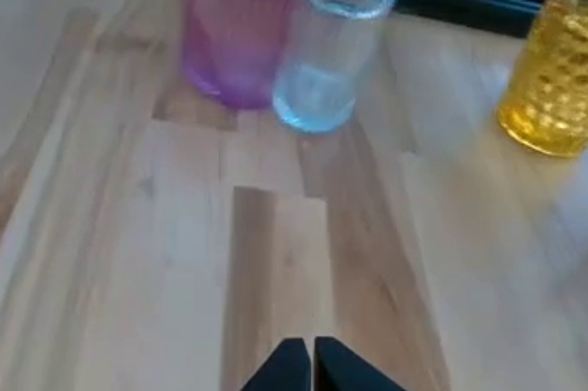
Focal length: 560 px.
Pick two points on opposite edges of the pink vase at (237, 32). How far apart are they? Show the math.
Actual size ≈ 5.4 cm
Opposite edges: (185, 29), (286, 35)
Size in the image = √((286 - 185)² + (35 - 29)²) = 101 px
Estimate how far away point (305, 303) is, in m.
0.222
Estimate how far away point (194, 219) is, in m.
0.240
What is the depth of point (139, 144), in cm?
26.5
